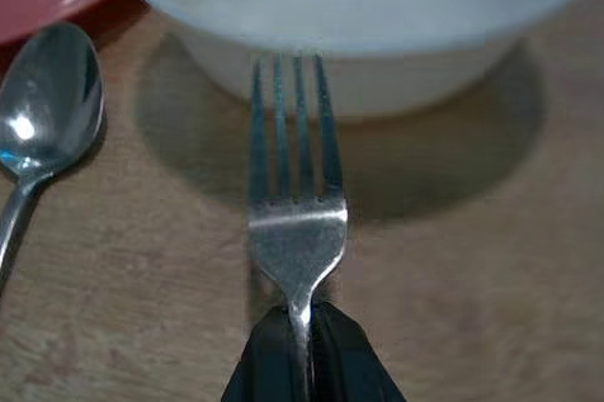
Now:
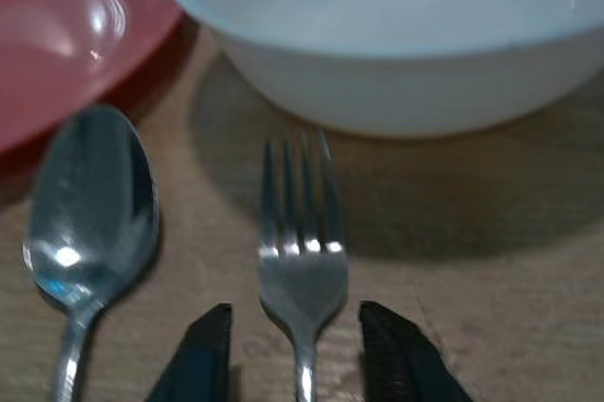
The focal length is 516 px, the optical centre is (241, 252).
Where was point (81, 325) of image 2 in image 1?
[28, 191]
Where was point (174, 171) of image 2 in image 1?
[122, 88]
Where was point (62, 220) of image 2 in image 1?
[21, 108]
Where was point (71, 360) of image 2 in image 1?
[15, 215]
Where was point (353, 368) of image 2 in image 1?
[231, 237]
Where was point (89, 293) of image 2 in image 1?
[37, 165]
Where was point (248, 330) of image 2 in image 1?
[157, 205]
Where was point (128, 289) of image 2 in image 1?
[69, 170]
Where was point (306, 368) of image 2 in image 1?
moved
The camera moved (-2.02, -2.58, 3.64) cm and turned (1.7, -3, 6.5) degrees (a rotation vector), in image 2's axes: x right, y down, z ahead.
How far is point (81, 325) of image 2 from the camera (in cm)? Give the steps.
In image 1: (28, 191)
Lens distortion: small
Corrected for the turn = (28, 191) rotated by (-1.7, 3, -6.5) degrees = (55, 230)
Parallax in y = 230 − 325 = -95 px
Pixels from centre = 230 − 252 = -22 px
Depth = (focal length × move down − pixels from centre × move ahead) ÷ parallax = (516 × (-2.58) − (-22) × 3.64) ÷ (-95) = (-1331.28 − (-80.08)) ÷ (-95) = -1251.2 ÷ (-95) = 13.2 cm
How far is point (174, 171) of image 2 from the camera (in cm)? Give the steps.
In image 1: (122, 88)
Lens distortion: small
Corrected for the turn = (122, 88) rotated by (-1.7, 3, -6.5) degrees = (134, 119)
Parallax in y = 119 − 171 = -52 px
Pixels from centre = 119 − 252 = -133 px
Depth = (focal length × move down − pixels from centre × move ahead) ÷ parallax = (516 × (-2.58) − (-133) × 3.64) ÷ (-52) = (-1331.28 − (-484.12)) ÷ (-52) = -847.16 ÷ (-52) = 16.3 cm
